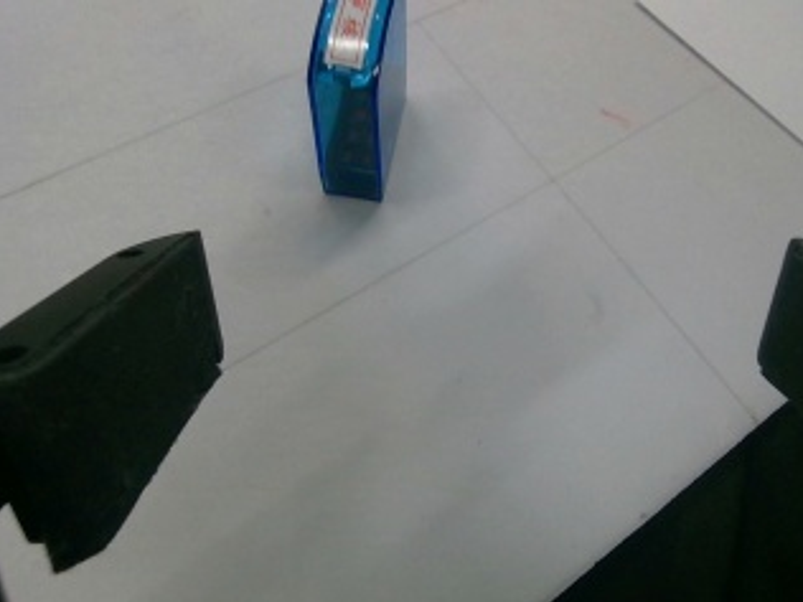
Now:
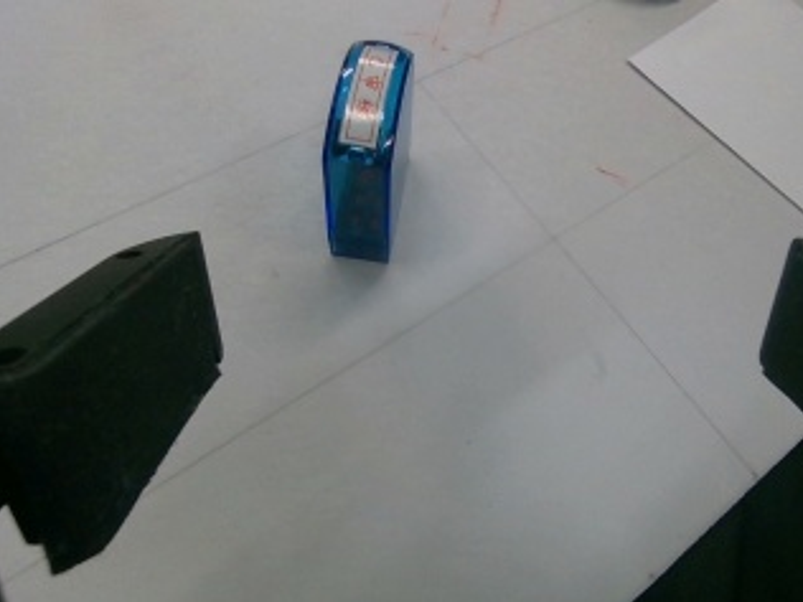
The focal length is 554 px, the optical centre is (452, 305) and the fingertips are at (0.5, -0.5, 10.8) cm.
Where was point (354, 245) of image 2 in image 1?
[347, 182]
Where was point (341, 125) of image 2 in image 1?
[326, 46]
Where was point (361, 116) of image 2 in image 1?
[347, 38]
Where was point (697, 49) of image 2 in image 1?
out of view
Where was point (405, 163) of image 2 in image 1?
[400, 102]
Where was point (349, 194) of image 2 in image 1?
[341, 129]
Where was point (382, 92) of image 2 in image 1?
[369, 11]
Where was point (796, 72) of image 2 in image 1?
out of view
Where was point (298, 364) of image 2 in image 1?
[288, 300]
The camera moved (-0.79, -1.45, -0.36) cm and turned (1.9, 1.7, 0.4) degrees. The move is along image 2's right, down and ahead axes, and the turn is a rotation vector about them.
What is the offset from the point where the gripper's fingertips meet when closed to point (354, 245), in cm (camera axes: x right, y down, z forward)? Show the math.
In image 1: (347, 182)
Lens distortion: small
With the camera's turn undone = (347, 182) rotated by (-1.9, -1.7, -0.4) degrees = (330, 201)
Disparity in y = 201 - 245 = -44 px
Pixels from centre = 201 - 305 = -104 px
Depth = (focal length * move down - pixels from centre * move ahead) / disparity = (554 * (-1.45) - (-104) * (-0.36)) / (-44) = (-803.3 - 37.44) / (-44) = -840.74 / (-44) = 19.1 cm
Right of the camera = (x - centre x) * depth / focal length = (354 - 452) * 19.1 / 554 = -3.4 cm
Down from the camera = (y - centre y) * depth / focal length = (245 - 305) * 19.1 / 554 = -2.1 cm
Offset = (right, down, depth) - fingertips = (-3.4, -2.1, 19.1) - (0.5, -0.5, 10.8) = (-3.9, -1.6, 8.3) cm
Is that point where the fingertips would close? no
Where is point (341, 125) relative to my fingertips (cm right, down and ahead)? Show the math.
In image 1: (326, 46)
Lens distortion: small
With the camera's turn undone = (326, 46) rotated by (-1.9, -1.7, -0.4) degrees = (309, 67)
Disparity in y = 67 - 125 = -58 px
Pixels from centre = 67 - 305 = -238 px
Depth = (focal length * move down - pixels from centre * move ahead) / disparity = (554 * (-1.45) - (-238) * (-0.36)) / (-58) = (-803.3 - 85.68) / (-58) = -888.98 / (-58) = 15.3 cm
Right of the camera = (x - centre x) * depth / focal length = (341 - 452) * 15.3 / 554 = -3.1 cm
Down from the camera = (y - centre y) * depth / focal length = (125 - 305) * 15.3 / 554 = -5.0 cm
Offset = (right, down, depth) - fingertips = (-3.1, -5.0, 15.3) - (0.5, -0.5, 10.8) = (-3.6, -4.5, 4.5) cm
Is that point where the fingertips would close? no
